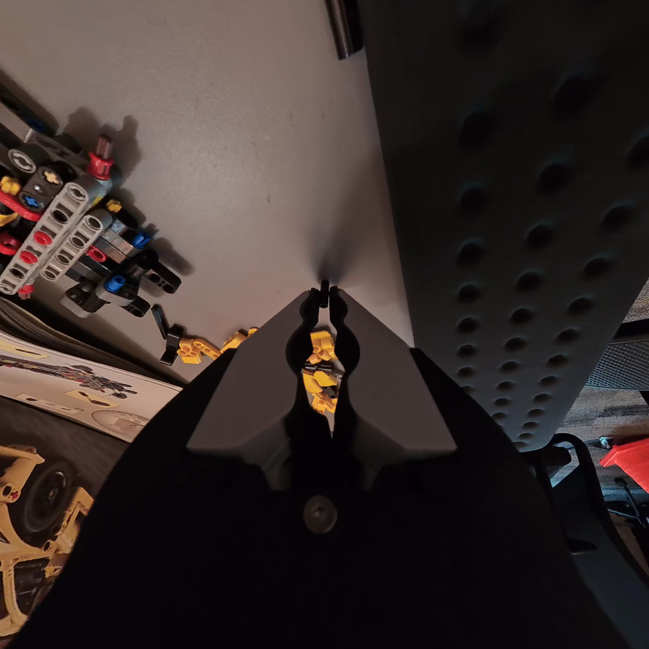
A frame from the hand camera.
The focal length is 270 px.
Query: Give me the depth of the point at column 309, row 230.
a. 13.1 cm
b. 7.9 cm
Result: a.
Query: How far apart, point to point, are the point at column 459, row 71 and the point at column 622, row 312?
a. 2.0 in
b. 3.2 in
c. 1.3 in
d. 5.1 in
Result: d.
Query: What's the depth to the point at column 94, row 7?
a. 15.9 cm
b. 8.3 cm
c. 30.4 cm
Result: b.
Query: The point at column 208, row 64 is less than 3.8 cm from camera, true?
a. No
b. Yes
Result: a.
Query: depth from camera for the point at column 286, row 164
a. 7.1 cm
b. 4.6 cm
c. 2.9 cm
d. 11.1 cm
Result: d.
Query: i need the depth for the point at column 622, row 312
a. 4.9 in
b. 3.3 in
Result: a.
